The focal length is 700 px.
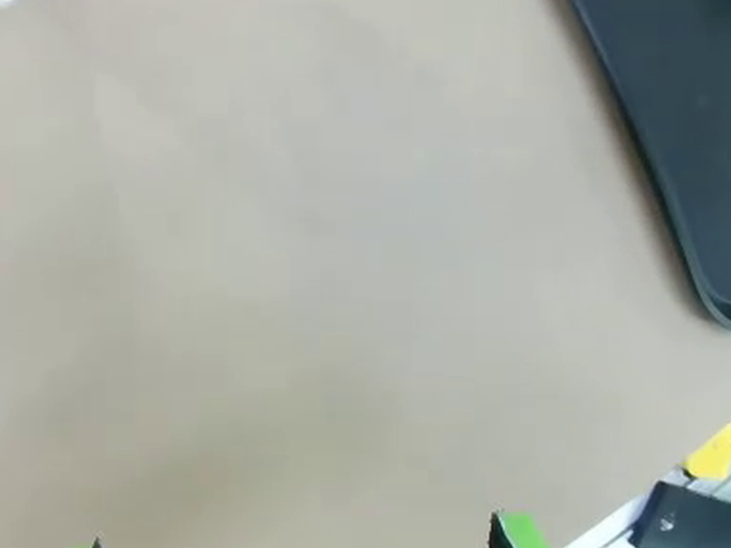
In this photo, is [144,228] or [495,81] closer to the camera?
[144,228]

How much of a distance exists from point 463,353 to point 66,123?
0.199 meters

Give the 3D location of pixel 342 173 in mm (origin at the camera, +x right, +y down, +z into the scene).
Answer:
(-9, -42, 289)

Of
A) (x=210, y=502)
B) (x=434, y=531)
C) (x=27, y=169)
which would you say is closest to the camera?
(x=27, y=169)

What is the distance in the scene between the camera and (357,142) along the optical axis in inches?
11.38

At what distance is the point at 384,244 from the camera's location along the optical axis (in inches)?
11.70

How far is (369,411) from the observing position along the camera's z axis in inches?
11.97

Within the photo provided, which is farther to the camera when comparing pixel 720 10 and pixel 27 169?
pixel 720 10

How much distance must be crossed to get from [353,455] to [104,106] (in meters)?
0.185

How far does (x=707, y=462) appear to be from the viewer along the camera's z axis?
0.520 metres

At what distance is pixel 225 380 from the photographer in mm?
286

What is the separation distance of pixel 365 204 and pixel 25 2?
0.549ft

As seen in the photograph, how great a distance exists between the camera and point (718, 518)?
0.540m

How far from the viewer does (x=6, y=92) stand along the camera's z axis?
249 millimetres

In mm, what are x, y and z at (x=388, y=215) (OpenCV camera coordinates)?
(10, -25, 296)

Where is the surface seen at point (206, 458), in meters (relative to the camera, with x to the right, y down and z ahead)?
(-0.068, 0.080, 0.288)

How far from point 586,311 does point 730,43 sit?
174 millimetres

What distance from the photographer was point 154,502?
0.284 metres

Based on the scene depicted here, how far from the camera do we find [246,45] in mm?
273

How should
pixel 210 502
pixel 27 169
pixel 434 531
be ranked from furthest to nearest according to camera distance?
pixel 434 531
pixel 210 502
pixel 27 169

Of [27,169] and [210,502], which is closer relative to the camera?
[27,169]

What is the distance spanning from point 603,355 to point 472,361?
7.2cm

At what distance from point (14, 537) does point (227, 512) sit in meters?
0.100
